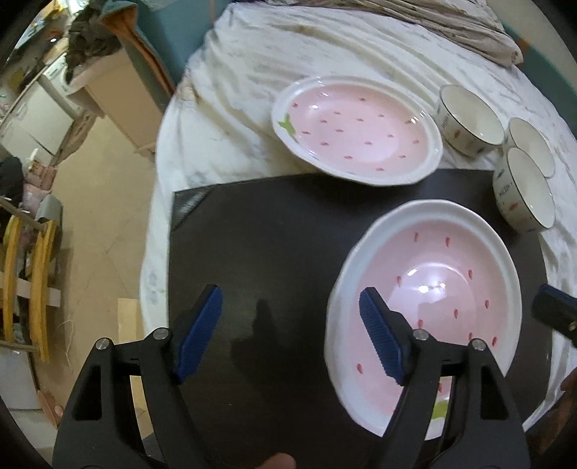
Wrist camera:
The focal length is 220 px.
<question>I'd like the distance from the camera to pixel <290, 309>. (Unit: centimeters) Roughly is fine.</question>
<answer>Its depth is about 17 centimeters.</answer>
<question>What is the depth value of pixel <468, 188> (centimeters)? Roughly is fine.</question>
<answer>Somewhere near 20 centimeters.</answer>
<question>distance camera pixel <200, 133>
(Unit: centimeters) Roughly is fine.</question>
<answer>I'd estimate 24 centimeters.</answer>
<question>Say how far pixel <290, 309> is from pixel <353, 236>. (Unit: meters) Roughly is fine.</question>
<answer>Approximately 0.08 meters.</answer>
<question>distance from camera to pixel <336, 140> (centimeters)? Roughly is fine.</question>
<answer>It's 23 centimeters away.</answer>
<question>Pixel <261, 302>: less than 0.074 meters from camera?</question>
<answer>No.</answer>
